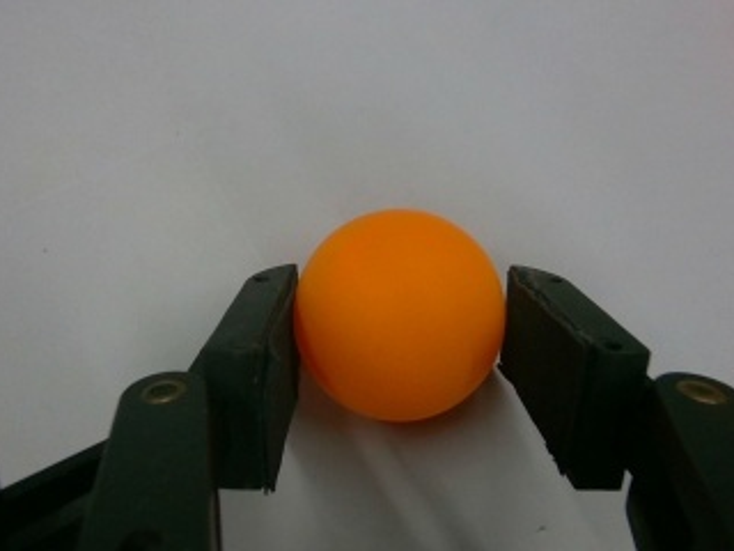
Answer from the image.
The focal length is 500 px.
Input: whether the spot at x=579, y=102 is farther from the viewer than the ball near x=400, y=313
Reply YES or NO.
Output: YES.
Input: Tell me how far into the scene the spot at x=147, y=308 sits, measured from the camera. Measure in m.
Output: 0.113
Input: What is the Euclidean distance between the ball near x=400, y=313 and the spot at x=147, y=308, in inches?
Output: 2.5
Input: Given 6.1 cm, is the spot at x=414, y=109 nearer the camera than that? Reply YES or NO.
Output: NO.
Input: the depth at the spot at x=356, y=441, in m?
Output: 0.107
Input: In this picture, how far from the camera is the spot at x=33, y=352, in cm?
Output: 10.6
